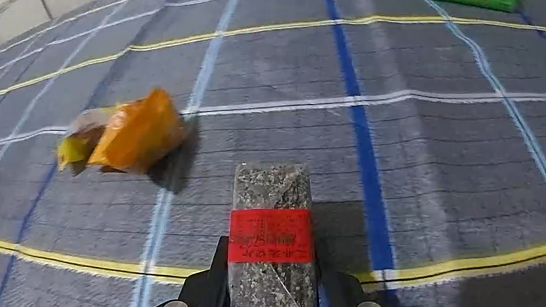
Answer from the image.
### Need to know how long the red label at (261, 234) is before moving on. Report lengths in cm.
Somewhere around 2.5 centimeters.

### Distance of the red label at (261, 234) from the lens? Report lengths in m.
Around 0.100 meters.

